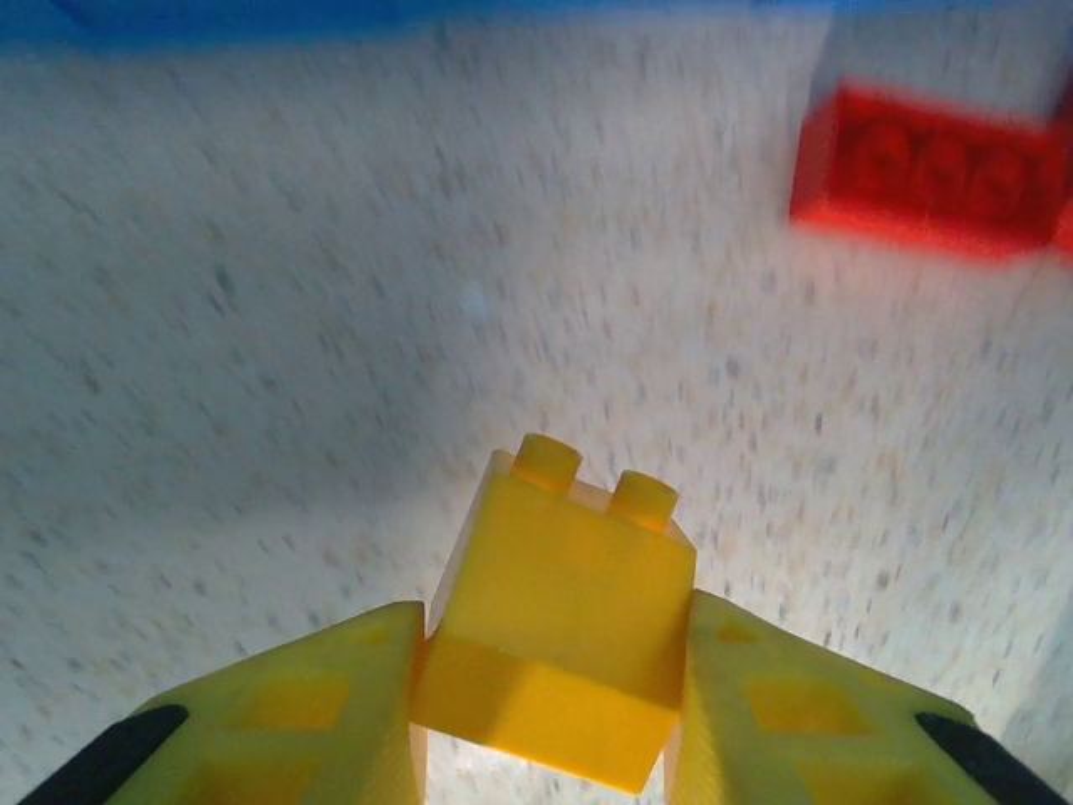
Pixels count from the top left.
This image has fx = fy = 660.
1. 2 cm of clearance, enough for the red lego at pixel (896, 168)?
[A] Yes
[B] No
[B]
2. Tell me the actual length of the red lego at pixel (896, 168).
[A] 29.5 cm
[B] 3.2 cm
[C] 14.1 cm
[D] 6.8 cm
[D]
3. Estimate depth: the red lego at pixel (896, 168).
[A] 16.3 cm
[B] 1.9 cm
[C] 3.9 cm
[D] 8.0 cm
[A]
